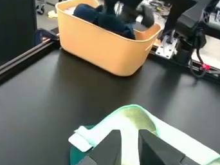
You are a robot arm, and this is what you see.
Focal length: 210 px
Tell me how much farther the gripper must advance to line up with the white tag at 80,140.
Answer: 0.205 meters
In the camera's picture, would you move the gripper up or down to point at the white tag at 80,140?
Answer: down
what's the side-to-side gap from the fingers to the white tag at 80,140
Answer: left: 0.061 meters
